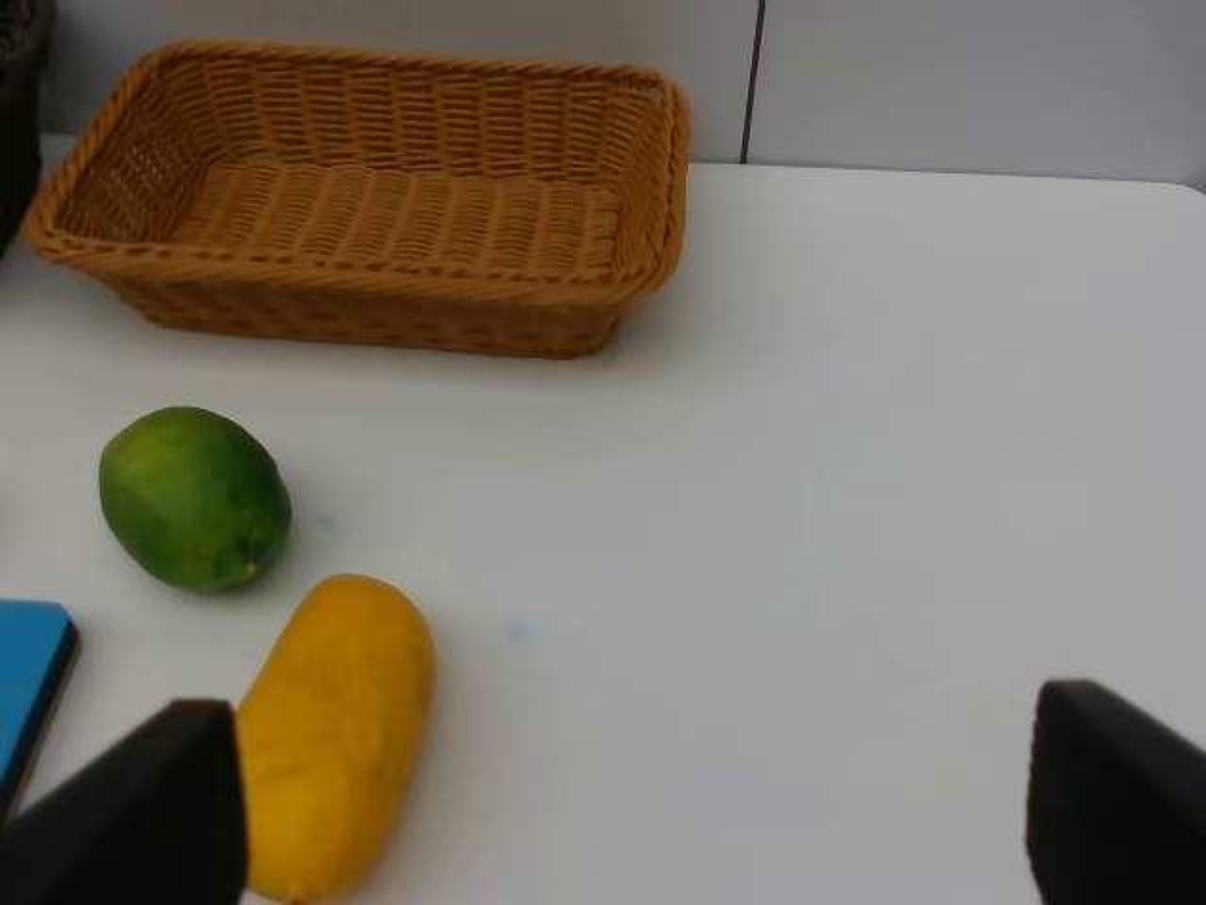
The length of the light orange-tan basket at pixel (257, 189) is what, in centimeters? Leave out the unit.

29.4

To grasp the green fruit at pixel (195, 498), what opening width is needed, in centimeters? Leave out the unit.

7.3

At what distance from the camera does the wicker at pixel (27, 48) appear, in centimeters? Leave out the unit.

57.7

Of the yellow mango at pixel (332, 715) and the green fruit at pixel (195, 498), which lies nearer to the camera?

yellow mango

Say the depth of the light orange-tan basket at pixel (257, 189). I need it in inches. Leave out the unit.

25.5

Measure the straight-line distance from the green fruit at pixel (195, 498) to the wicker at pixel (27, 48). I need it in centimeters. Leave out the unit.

30.0

